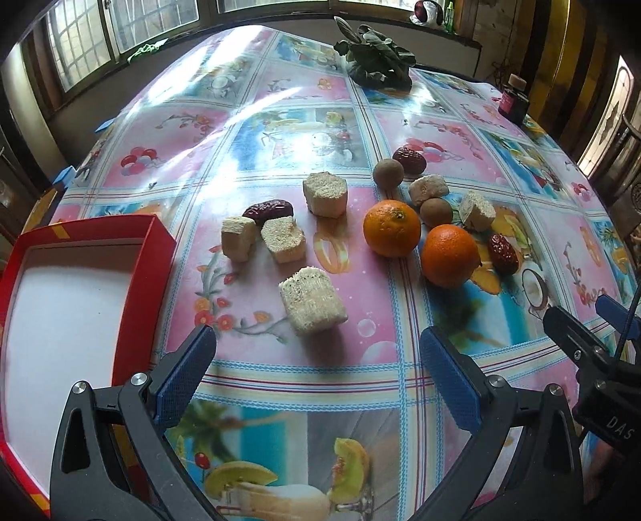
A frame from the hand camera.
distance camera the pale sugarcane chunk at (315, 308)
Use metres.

0.102 m.

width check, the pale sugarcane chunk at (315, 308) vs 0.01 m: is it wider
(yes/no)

Yes.

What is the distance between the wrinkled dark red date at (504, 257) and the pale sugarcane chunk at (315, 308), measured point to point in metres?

0.129 m.

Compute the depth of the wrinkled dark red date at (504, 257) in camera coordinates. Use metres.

0.129 m.

